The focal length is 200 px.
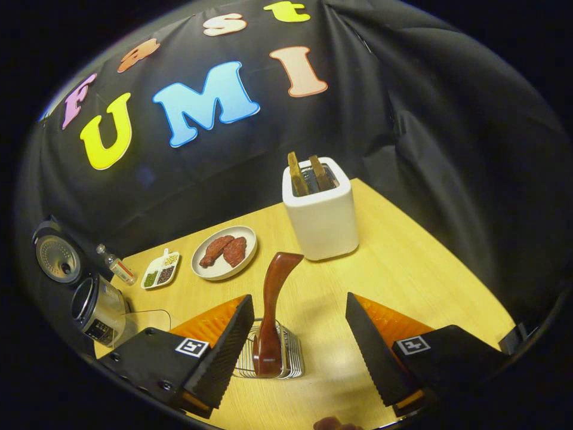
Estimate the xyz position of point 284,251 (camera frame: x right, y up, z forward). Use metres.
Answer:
(-0.005, -0.094, 0.434)

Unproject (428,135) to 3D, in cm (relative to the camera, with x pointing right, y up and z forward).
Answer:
(51.4, 33.7, 49.7)

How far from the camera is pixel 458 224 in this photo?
18.33 inches

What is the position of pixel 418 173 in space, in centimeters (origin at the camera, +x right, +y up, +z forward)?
(49.2, 18.2, 58.1)

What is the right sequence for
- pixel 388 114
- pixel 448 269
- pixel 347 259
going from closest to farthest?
1. pixel 448 269
2. pixel 347 259
3. pixel 388 114

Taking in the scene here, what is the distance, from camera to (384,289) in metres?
0.261

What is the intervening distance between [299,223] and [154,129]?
65.3 cm

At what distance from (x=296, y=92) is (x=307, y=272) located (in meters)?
0.667

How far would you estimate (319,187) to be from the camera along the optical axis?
315 millimetres

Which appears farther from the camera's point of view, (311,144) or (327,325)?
(311,144)

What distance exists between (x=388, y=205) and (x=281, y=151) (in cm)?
41.7

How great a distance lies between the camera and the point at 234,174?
650 mm

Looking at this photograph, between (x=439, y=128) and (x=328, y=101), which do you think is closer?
(x=439, y=128)

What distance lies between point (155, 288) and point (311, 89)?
92.8 cm

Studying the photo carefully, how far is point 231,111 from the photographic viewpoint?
0.550 metres

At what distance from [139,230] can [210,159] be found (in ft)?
1.572

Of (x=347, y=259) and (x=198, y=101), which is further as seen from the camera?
(x=198, y=101)

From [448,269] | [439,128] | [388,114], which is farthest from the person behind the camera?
[388,114]

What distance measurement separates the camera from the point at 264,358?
0.141 meters

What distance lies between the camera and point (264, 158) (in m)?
0.648

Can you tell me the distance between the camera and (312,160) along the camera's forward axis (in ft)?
1.184

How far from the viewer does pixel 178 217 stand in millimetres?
671

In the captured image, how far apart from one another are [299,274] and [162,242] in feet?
2.167
